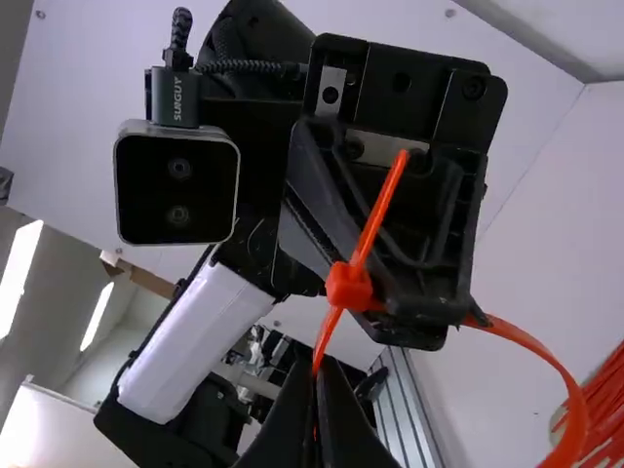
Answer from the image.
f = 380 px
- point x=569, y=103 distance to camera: 74 cm
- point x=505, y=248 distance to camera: 73 cm
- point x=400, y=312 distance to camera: 8 cm
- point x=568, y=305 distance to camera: 54 cm
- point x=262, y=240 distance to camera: 24 cm
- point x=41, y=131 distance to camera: 76 cm
